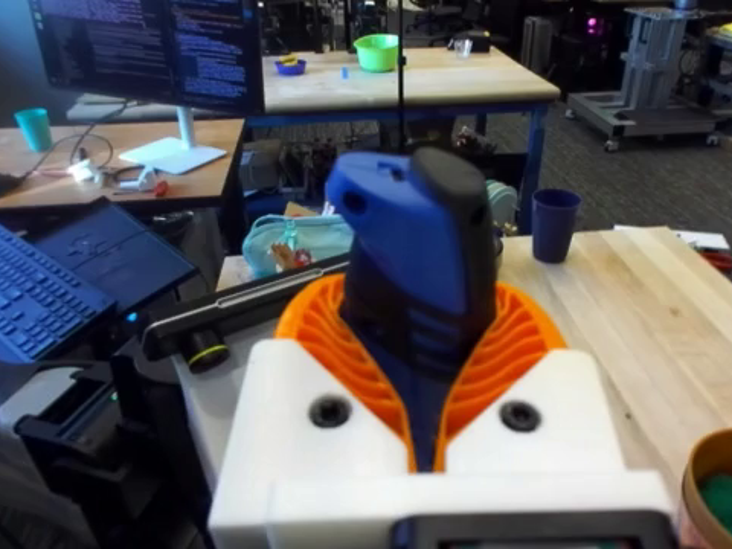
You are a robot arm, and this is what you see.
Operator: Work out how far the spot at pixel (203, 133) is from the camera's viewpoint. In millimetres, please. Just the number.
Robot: 1848
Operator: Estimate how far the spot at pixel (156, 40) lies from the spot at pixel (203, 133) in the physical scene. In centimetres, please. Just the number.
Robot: 41.8
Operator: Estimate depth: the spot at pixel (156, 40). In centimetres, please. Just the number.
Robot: 145.3
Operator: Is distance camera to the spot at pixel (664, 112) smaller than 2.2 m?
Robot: No.
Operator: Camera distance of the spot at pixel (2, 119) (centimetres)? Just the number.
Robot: 317.8
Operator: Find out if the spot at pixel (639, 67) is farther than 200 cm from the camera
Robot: Yes.
